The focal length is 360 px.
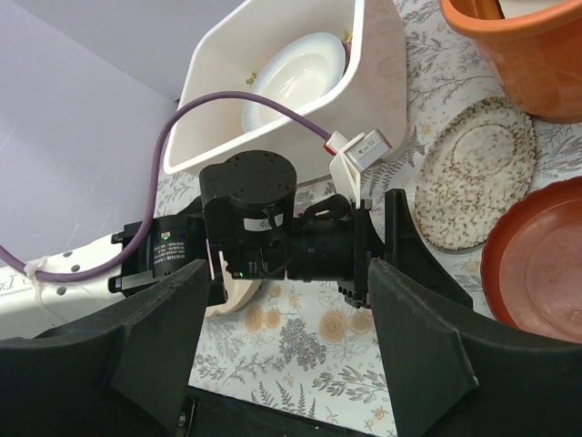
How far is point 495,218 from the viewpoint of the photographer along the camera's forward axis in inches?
13.99

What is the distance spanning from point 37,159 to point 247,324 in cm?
63.1

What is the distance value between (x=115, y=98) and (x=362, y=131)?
808 millimetres

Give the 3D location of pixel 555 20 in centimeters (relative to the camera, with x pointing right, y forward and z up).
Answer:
(16.7, 22.4, 12.8)

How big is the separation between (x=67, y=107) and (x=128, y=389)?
97.5 cm

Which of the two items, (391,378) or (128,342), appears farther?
(391,378)

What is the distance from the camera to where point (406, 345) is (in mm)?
102

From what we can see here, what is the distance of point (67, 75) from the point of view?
862 millimetres

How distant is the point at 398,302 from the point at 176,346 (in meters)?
0.070

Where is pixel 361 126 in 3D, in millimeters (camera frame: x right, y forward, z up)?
(76, 387, 105)

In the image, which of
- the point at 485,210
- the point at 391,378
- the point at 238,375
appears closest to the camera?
the point at 391,378

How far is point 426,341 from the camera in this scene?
0.287 feet

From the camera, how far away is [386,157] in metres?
0.464

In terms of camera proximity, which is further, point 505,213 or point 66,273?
point 505,213

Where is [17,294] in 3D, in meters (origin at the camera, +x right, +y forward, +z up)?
(-0.209, 0.270, -0.055)

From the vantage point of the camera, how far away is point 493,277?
335mm

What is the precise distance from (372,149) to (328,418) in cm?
30.6

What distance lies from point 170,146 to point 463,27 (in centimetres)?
42.5

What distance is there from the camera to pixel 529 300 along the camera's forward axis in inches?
12.45

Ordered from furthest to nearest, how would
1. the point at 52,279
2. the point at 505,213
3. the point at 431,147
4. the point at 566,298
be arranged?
the point at 431,147 > the point at 505,213 > the point at 566,298 > the point at 52,279

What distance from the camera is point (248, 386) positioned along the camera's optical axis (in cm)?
50.5

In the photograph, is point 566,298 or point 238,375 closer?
point 566,298

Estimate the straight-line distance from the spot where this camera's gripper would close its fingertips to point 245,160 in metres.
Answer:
0.135

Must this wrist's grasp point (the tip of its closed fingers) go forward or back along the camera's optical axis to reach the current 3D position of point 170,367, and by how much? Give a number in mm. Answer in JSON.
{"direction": "back", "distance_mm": 44}

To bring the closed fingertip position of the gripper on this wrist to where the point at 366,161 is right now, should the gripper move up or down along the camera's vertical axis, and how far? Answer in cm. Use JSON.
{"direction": "up", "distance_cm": 7.3}

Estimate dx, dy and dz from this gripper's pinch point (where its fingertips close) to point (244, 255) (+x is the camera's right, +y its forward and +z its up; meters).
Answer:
(-0.038, 0.148, -0.008)

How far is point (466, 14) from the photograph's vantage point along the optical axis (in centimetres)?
29.5
